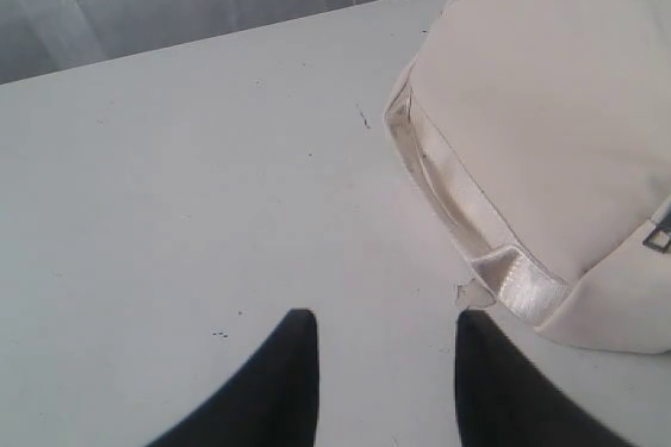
**Question:** Still short of the bag seen at (572, 116) after the jaws advance 30 cm straight ahead?
[a] Yes
[b] No
**Answer:** b

**Question:** Is the bag seen at (572, 116) located at the right of the gripper, in this picture?
[a] Yes
[b] No
**Answer:** a

**Question:** What's the tool-frame vertical offset between the gripper's line and the bag seen at (572, 116)?
**Answer:** up by 0.7 cm

